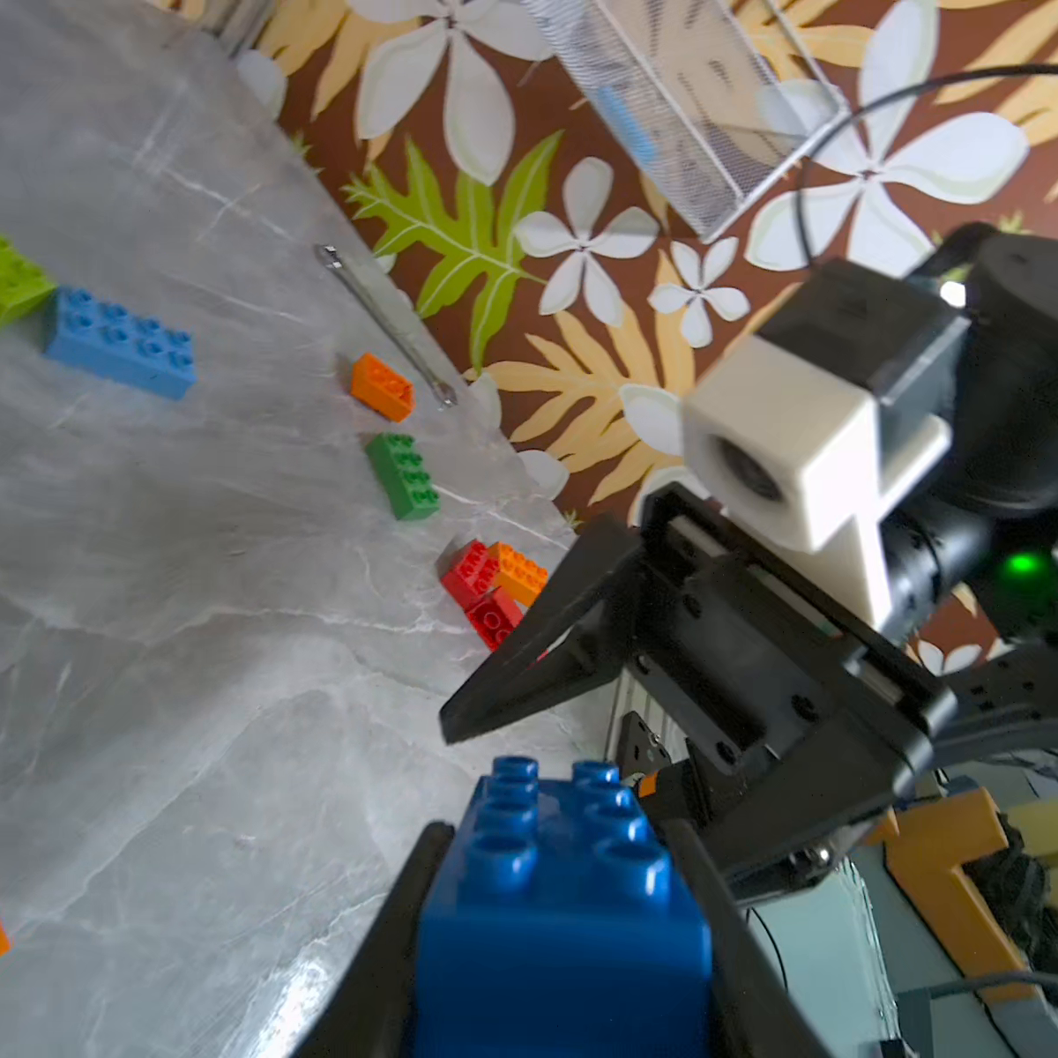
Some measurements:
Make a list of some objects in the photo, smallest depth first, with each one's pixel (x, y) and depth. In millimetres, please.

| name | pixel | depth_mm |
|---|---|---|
| green toy brick | [398, 467] | 451 |
| red toy brick | [473, 573] | 461 |
| orange toy brick | [374, 383] | 474 |

